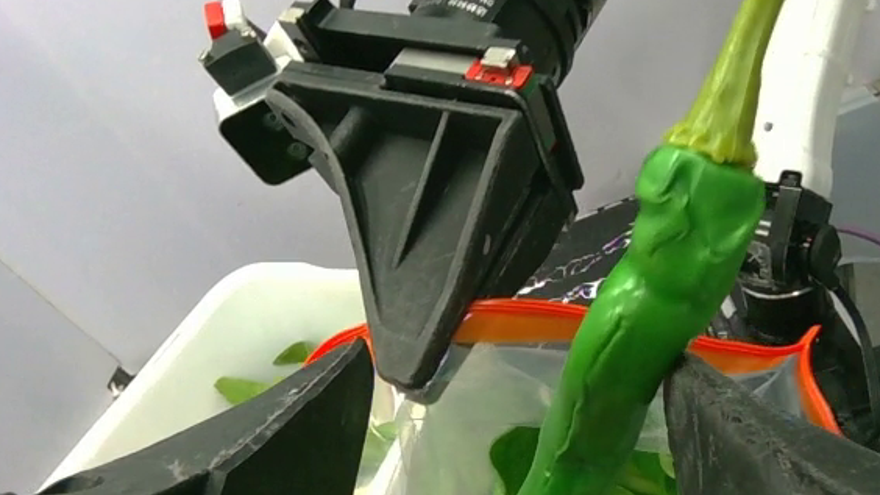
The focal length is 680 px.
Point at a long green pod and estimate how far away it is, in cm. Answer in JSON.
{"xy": [665, 288], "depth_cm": 12.7}
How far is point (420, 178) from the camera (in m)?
0.205
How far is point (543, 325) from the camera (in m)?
0.187
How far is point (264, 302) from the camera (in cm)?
64.7
